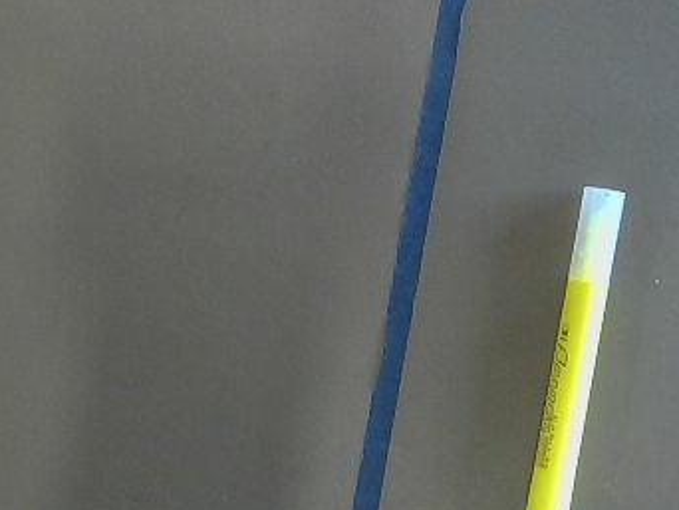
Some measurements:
depth at the spot at pixel (570, 346):
34.4 centimetres
the spot at pixel (356, 193) depth from viewpoint:
36.1 centimetres
lens-to-spot at pixel (157, 34) distance:
36.7 centimetres
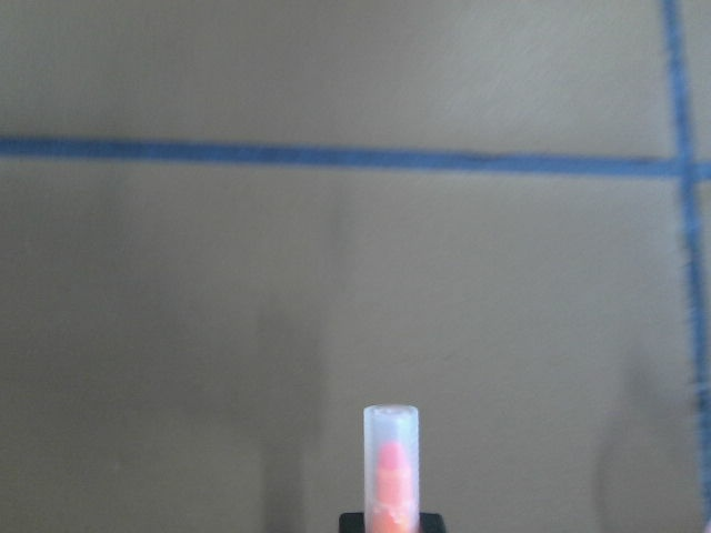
depth at the spot at pixel (34, 465):
21.2 centimetres
the spot at pixel (606, 104) depth from viewpoint:
26.1 centimetres
lens-to-spot at pixel (544, 341) distance:
23.8 centimetres
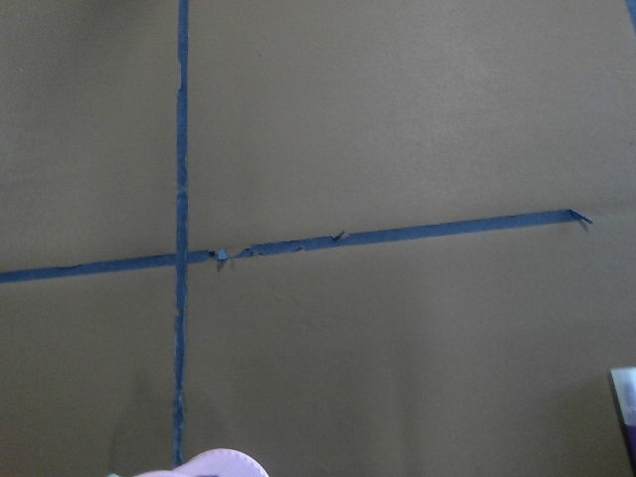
depth at the spot at pixel (290, 378):
34.3 centimetres
the spot at pixel (596, 448) depth from viewpoint:
30.4 centimetres
lens-to-spot at pixel (195, 446) distance:
33.9 centimetres
